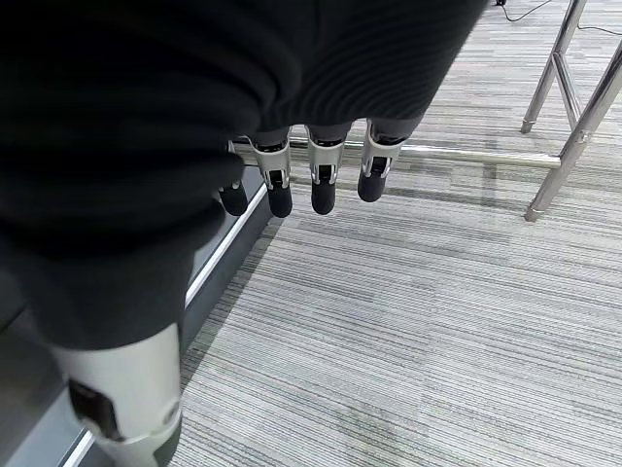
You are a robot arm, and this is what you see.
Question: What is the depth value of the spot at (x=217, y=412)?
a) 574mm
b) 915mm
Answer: a) 574mm

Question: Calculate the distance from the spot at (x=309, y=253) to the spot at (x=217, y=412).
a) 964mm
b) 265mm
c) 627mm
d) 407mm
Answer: d) 407mm

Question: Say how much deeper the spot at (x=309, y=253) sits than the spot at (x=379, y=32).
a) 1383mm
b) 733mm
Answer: b) 733mm

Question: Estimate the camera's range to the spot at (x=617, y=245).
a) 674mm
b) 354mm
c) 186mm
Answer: a) 674mm

